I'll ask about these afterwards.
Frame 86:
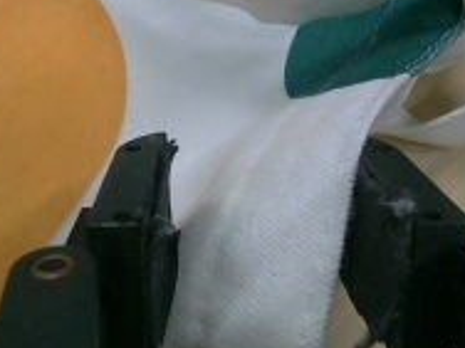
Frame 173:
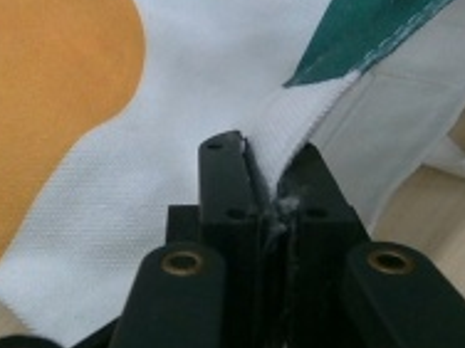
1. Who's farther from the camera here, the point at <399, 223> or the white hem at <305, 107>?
the point at <399, 223>
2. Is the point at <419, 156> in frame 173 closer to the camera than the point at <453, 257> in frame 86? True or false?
false
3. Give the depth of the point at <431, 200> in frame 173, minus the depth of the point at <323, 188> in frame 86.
56 mm
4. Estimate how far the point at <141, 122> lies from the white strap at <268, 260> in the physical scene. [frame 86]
roughly 80 mm
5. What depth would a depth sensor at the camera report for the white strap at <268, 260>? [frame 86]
roughly 84 mm
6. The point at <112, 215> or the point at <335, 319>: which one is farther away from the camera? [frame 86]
the point at <335, 319>
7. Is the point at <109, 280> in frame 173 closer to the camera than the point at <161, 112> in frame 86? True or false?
true
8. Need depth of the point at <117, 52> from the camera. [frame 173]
roughly 167 mm
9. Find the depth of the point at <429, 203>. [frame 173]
roughly 142 mm
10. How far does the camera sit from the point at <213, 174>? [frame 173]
roughly 92 mm
